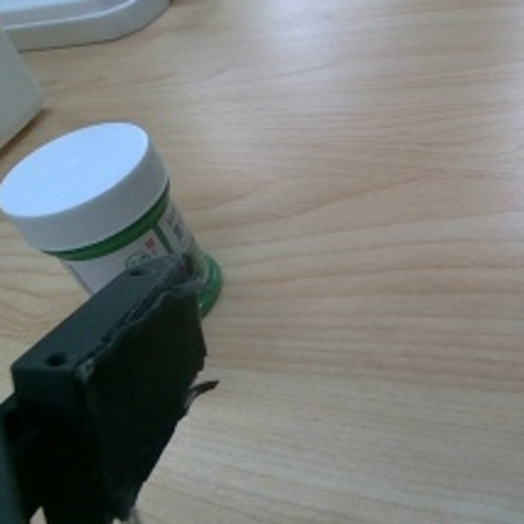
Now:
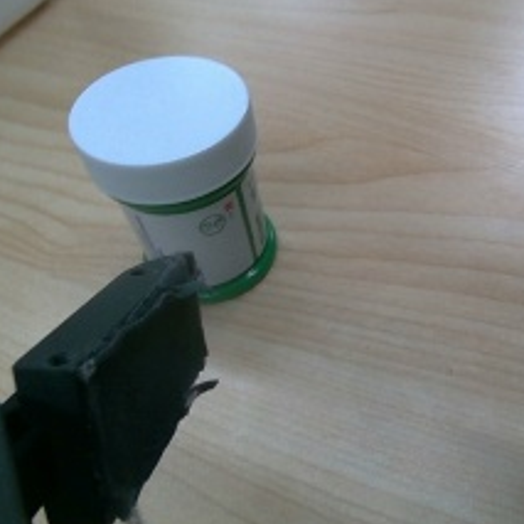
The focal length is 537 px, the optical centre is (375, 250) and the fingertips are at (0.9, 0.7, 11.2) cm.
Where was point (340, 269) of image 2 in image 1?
[279, 292]
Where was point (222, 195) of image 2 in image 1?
[141, 232]
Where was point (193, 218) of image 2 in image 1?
[118, 258]
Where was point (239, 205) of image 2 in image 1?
[161, 241]
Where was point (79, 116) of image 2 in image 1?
[8, 188]
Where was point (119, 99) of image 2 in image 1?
[43, 167]
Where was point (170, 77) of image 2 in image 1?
[86, 141]
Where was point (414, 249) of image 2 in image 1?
[348, 263]
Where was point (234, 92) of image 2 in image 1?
[138, 138]
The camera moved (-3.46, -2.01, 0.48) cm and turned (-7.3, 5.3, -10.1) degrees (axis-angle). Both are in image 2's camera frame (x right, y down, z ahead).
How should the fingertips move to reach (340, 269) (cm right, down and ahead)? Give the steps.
Match in image 1: (279, 292)
Lens distortion: small
Corrected for the turn = (279, 292) rotated by (7.3, -5.3, 10.1) degrees = (227, 202)
Disparity in x = 227 - 340 = -113 px
Pixels from centre = 227 - 375 = -148 px
Depth = (focal length * move right - pixels from centre * move ahead) / disparity = (537 * (-3.46) - (-148) * 0.48) / (-113) = (-1858.02 - (-71.04)) / (-113) = -1786.98 / (-113) = 15.8 cm
Right of the camera = (x - centre x) * depth / focal length = (340 - 375) * 15.8 / 537 = -1.0 cm
Down from the camera = (y - centre y) * depth / focal length = (269 - 250) * 15.8 / 537 = 0.6 cm
From the fingertips = (right, down, depth) - fingertips = (-1.0, 0.6, 15.8) - (0.9, 0.7, 11.2) = (-1.9, -0.1, 4.6) cm
Would closing now pinch that exact spot? no
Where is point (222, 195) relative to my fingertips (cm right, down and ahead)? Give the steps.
Match in image 1: (141, 232)
Lens distortion: small
Corrected for the turn = (141, 232) rotated by (7.3, -5.3, 10.1) degrees = (88, 112)
Disparity in x = 88 - 222 = -134 px
Pixels from centre = 88 - 375 = -287 px
Depth = (focal length * move right - pixels from centre * move ahead) / disparity = (537 * (-3.46) - (-287) * 0.48) / (-134) = (-1858.02 - (-137.76)) / (-134) = -1720.26 / (-134) = 12.8 cm
Right of the camera = (x - centre x) * depth / focal length = (222 - 375) * 12.8 / 537 = -3.6 cm
Down from the camera = (y - centre y) * depth / focal length = (195 - 250) * 12.8 / 537 = -1.3 cm
From the fingertips = (right, down, depth) - fingertips = (-3.6, -1.3, 12.8) - (0.9, 0.7, 11.2) = (-4.5, -2.0, 1.6) cm
Would closing now pinch that exact spot? no
